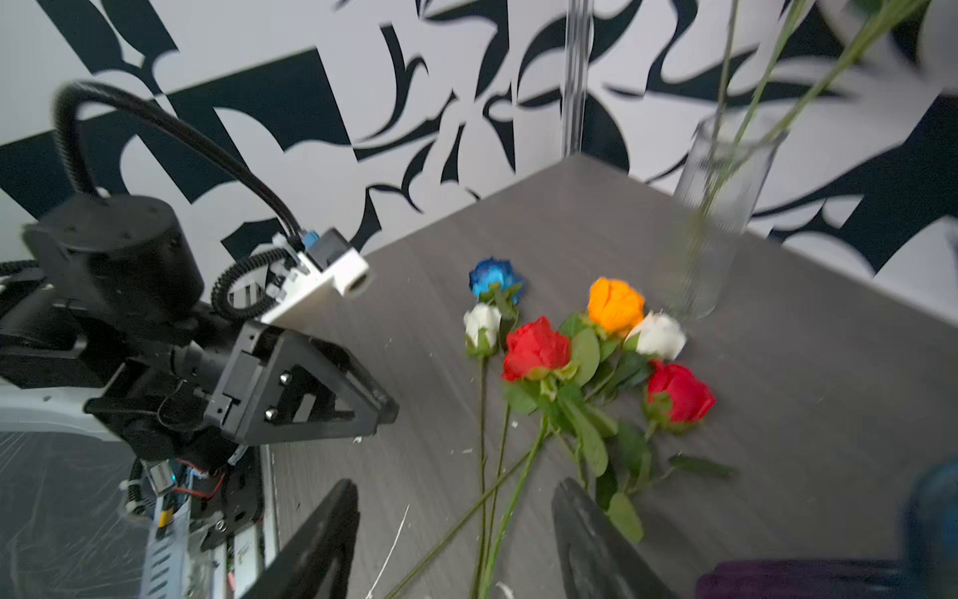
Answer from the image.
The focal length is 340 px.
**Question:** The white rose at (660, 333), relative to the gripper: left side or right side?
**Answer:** right

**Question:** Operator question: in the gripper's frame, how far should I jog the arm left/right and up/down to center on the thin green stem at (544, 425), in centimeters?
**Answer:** 9.3 cm right and 18.0 cm down

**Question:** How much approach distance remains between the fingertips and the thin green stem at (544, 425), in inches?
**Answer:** 7.8 in

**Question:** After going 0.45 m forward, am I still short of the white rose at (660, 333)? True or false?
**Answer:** false

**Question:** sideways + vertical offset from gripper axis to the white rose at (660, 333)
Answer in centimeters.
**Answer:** 21.9 cm right and 10.1 cm down

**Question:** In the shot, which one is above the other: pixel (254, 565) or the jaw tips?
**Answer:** the jaw tips

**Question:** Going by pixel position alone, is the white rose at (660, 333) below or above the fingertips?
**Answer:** above

